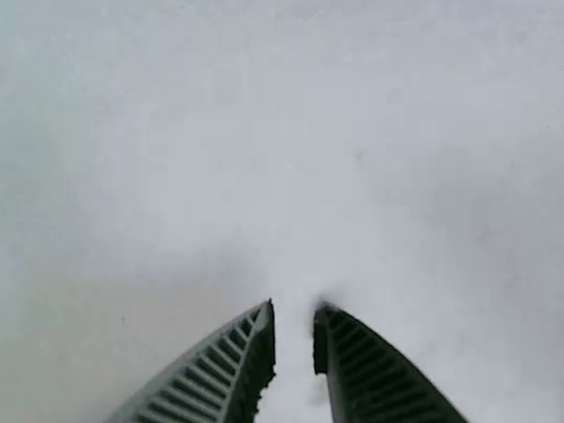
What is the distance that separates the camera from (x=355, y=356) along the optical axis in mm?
104

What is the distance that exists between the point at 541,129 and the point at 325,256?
10.1cm

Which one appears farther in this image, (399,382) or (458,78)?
(458,78)

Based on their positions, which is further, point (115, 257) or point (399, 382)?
point (115, 257)

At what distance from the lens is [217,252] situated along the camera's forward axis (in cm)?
16.9

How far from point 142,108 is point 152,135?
12 millimetres

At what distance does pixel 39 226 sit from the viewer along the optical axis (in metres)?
0.171

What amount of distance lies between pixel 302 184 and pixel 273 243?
2.5 cm

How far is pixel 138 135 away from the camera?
0.182 m

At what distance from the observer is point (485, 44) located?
199 millimetres

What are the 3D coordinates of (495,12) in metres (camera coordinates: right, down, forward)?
(0.091, -0.085, 0.204)

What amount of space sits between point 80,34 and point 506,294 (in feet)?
0.627

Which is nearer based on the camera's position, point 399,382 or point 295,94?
point 399,382

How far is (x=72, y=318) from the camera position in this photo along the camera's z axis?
0.161m

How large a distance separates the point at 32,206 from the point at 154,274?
0.167 ft

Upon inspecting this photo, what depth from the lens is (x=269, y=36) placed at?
0.197 meters

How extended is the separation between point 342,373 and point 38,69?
0.547 feet

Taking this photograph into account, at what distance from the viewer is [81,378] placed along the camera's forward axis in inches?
6.14

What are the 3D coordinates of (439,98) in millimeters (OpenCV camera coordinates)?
(63, -45, 191)

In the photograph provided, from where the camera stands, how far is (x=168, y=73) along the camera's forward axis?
0.626ft

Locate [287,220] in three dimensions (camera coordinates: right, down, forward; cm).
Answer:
(0.2, 0.3, 17.4)
